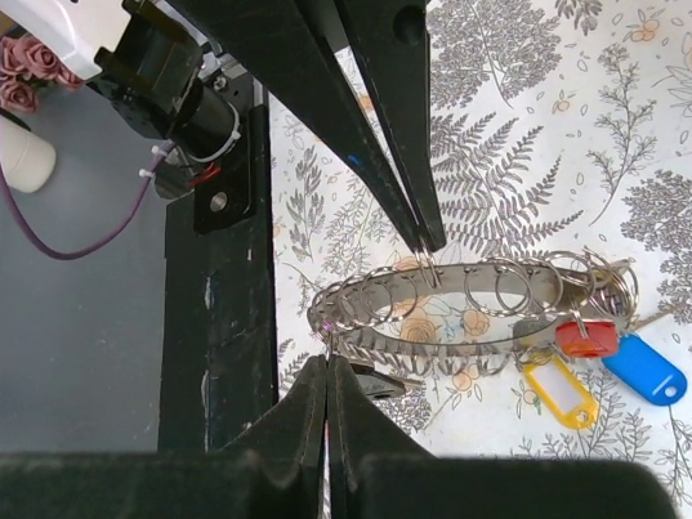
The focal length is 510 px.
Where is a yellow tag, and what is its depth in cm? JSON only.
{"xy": [554, 383], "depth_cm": 29.1}
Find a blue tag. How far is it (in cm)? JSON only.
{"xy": [637, 366], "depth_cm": 25.6}
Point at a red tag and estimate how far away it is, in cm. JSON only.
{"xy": [599, 344], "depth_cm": 20.3}
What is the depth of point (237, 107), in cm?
51.0
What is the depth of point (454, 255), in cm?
34.9
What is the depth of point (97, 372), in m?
0.502
